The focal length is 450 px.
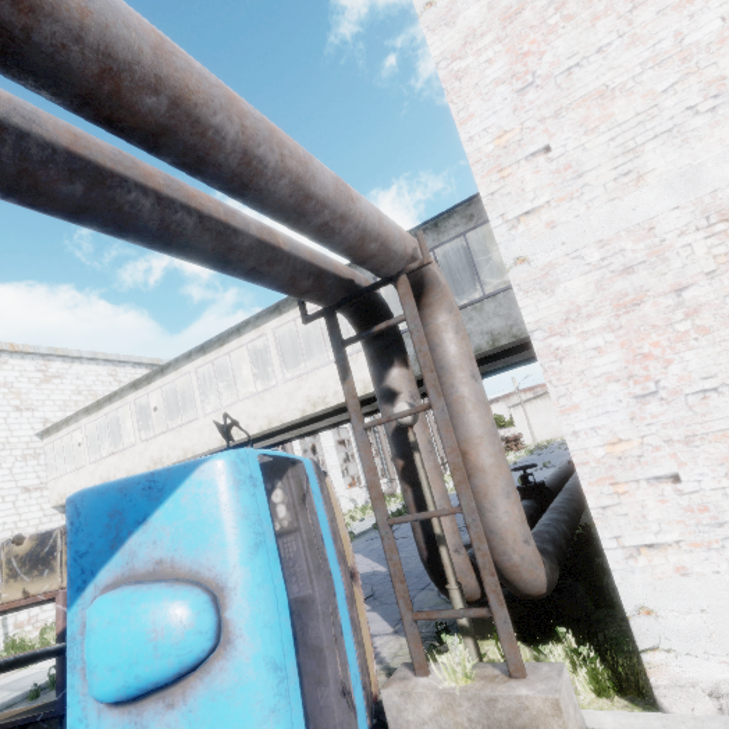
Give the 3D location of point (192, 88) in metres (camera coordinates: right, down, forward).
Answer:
(-0.94, -1.48, 2.45)

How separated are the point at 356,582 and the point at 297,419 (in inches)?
239

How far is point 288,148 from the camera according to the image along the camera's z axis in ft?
10.4

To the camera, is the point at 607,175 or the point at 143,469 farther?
the point at 143,469

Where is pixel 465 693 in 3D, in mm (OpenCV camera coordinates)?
(933, 3086, 4051)

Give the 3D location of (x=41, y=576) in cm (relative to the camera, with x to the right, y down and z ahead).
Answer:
(-446, 293, 573)

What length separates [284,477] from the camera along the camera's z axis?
501cm

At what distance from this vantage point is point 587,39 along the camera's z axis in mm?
4850

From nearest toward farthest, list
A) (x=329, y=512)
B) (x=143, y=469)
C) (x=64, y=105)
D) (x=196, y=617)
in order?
(x=64, y=105) < (x=196, y=617) < (x=329, y=512) < (x=143, y=469)

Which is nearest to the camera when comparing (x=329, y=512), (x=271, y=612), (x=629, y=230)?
(x=271, y=612)

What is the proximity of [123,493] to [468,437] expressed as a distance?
3751mm

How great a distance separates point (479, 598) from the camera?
577 centimetres

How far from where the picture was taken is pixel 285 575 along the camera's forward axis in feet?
15.4

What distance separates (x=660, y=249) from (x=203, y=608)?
5.10m

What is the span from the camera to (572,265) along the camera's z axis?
15.5ft

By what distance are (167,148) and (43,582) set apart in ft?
20.3

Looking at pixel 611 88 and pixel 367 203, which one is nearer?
pixel 367 203

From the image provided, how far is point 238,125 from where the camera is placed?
2744mm

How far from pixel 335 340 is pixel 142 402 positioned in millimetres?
16083

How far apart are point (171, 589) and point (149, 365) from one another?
2225 cm

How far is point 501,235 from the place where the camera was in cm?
509

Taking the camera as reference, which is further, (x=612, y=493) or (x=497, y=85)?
(x=497, y=85)

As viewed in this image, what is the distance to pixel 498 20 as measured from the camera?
5326mm
